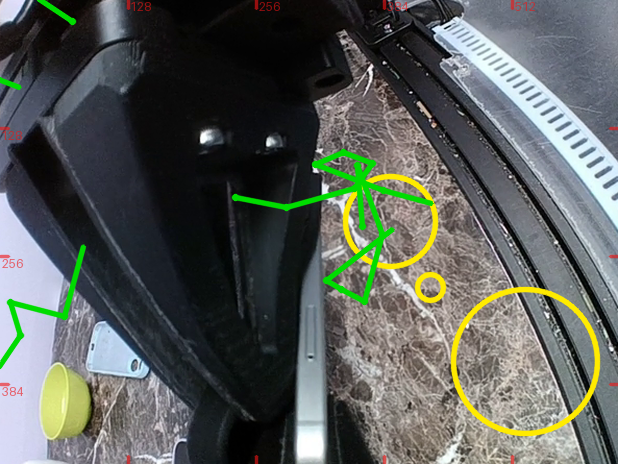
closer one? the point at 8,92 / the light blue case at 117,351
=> point at 8,92
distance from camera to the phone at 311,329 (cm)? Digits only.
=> 9.4
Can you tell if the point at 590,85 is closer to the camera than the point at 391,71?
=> Yes.
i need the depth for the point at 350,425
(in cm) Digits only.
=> 7.7
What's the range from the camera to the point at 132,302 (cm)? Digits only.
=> 6.7
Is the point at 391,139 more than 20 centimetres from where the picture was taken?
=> Yes.
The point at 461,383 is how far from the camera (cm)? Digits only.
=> 20.8
